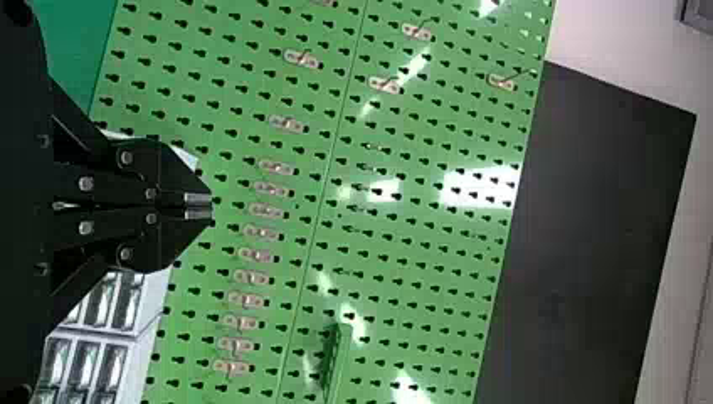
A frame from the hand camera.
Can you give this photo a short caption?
Black gripper facing a green pegboard
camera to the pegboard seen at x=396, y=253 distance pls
around 0.874 m
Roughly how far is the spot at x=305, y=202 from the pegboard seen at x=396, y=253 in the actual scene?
around 0.249 m
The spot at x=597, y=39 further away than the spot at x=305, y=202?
yes
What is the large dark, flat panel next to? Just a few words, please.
The green perforated board
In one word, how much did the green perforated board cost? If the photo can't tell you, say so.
Unknown
